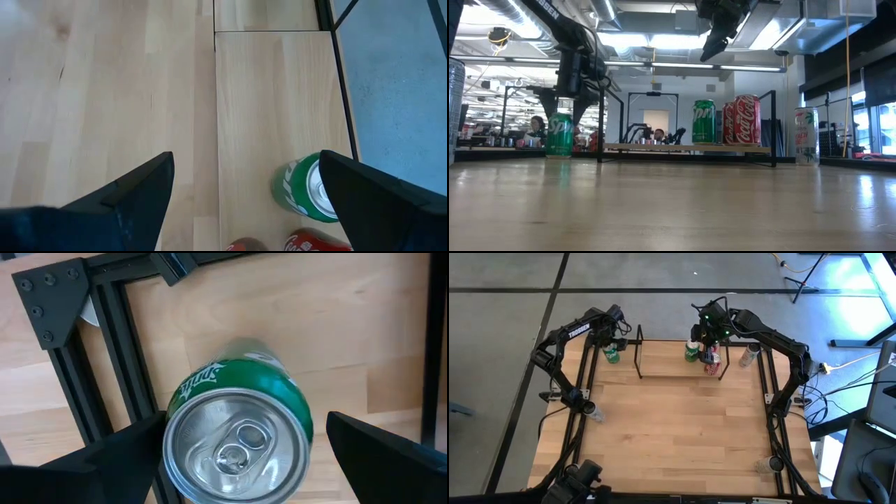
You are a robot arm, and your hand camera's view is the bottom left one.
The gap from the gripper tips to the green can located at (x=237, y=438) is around 1.0 inches.
